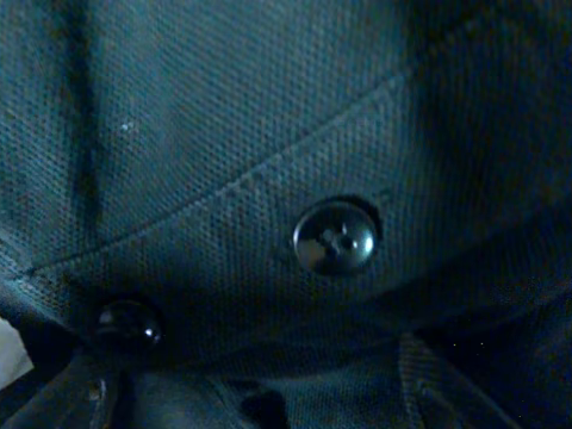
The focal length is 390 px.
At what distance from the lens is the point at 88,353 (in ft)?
0.251

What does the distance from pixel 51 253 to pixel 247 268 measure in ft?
0.123

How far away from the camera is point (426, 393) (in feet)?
0.274

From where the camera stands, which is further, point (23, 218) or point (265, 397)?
point (265, 397)

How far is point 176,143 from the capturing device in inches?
2.67

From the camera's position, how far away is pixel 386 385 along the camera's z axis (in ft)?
0.314

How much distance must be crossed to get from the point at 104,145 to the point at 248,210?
1.15 inches

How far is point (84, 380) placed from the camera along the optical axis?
73mm

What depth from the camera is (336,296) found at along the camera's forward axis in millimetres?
77

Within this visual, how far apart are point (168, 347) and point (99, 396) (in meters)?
0.020

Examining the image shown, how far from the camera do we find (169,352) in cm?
8.0

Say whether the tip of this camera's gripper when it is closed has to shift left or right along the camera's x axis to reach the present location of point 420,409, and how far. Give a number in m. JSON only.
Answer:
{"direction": "right", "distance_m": 0.037}

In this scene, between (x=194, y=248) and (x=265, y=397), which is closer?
(x=194, y=248)

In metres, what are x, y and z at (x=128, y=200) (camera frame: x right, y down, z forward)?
(-0.030, -0.003, 0.070)

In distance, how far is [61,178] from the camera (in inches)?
2.65

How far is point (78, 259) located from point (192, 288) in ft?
0.074

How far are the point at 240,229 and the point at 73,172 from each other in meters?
0.032

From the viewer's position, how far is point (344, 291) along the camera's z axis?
77 mm

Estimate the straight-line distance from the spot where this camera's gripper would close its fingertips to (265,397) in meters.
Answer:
0.013

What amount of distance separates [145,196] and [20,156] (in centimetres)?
2.3

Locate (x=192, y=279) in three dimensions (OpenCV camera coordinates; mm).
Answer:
(-18, 13, 74)

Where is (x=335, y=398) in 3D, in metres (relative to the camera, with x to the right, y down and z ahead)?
(0.012, 0.046, 0.097)

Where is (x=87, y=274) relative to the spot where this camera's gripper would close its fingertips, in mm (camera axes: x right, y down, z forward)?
(-31, -23, -22)
